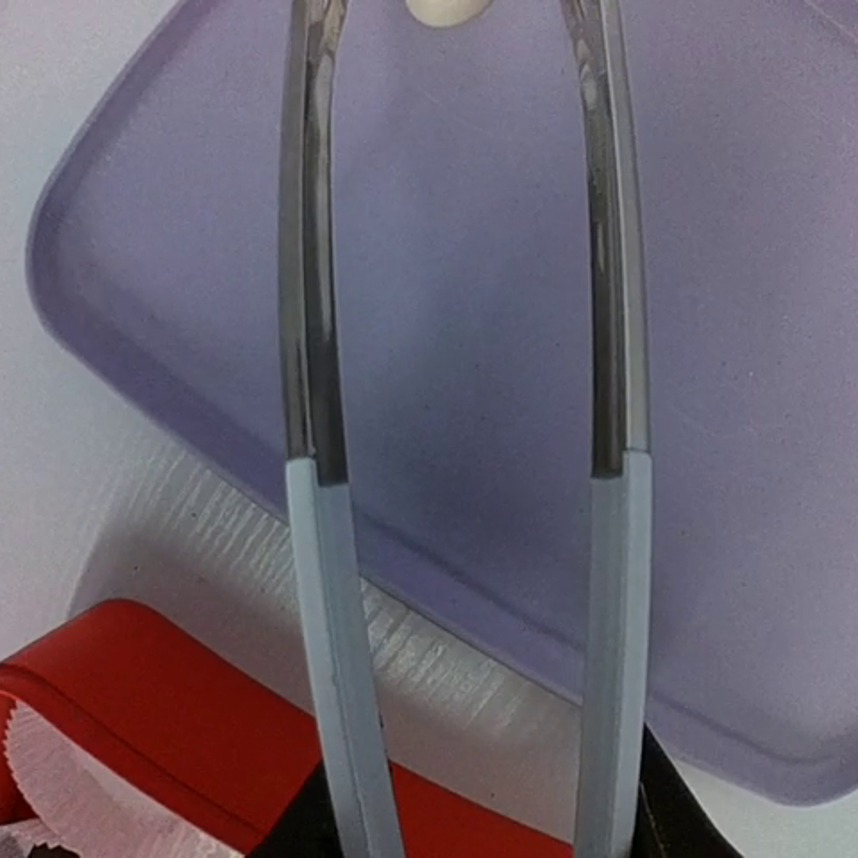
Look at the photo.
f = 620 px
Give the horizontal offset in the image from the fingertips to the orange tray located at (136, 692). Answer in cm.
8.2 to the left
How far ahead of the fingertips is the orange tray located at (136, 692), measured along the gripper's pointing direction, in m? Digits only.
0.019
